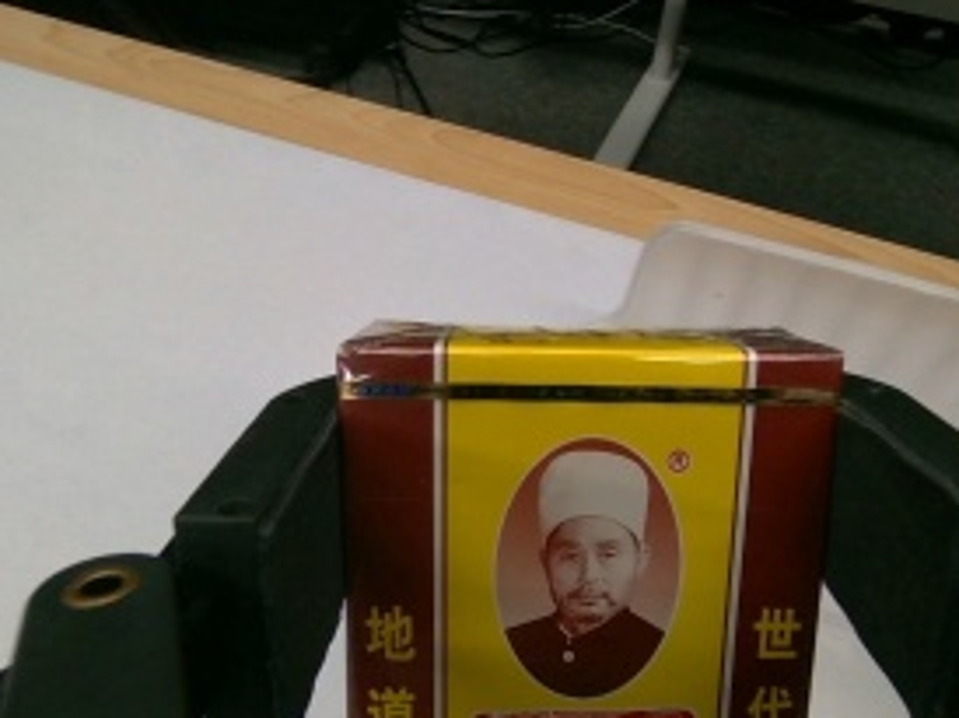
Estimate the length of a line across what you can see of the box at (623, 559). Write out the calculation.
True size ~ 5.6 cm
Endpoints: (349, 557), (822, 562)
Apparent size = sqrt((822 - 349)**2 + (562 - 557)**2) = 473 px
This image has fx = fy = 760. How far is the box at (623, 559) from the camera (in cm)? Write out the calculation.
Distance from the camera = focal length * true size / apparent size = 760 * 5.6 / 473 = 9.0 cm
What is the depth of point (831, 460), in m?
0.088
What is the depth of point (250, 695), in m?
0.067
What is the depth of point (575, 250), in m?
0.339
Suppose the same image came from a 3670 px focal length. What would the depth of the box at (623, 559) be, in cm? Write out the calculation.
Distance from the camera = focal length * true size / apparent size = 3670 * 5.6 / 473 = 43.5 cm
